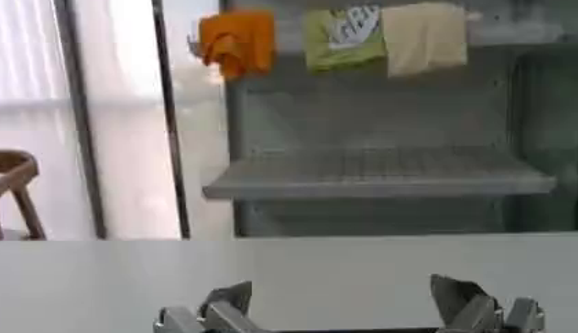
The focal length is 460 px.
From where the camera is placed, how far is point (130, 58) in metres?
1.850

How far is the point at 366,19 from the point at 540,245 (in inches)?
28.00

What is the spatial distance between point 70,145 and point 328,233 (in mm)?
1169

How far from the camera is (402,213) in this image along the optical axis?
58.67 inches

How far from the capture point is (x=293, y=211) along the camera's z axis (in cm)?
156.0

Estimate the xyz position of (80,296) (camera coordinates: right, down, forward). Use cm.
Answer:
(-22.9, 14.4, 51.8)

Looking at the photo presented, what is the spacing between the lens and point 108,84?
1.893 m

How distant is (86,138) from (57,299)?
5.121 feet

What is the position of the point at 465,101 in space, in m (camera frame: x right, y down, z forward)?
(0.567, -0.209, 1.422)

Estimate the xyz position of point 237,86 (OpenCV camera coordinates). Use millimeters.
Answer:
(-164, -262, 1540)

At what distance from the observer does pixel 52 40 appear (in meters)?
1.915

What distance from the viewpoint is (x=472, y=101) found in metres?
1.418

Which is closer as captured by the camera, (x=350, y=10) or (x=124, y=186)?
(x=350, y=10)

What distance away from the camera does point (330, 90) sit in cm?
149.2

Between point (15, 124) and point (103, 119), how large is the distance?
40.6 cm

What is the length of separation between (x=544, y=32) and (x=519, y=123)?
40.3 cm

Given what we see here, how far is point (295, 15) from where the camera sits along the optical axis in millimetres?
1502

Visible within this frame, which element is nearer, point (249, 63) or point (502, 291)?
point (502, 291)

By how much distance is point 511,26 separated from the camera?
1.046m

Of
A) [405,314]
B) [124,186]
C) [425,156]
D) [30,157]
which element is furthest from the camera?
[124,186]

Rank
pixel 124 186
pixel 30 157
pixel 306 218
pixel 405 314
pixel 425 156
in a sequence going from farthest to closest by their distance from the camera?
pixel 124 186 > pixel 30 157 > pixel 306 218 > pixel 425 156 > pixel 405 314

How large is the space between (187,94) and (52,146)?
0.778 m

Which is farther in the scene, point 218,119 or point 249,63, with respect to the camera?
point 218,119
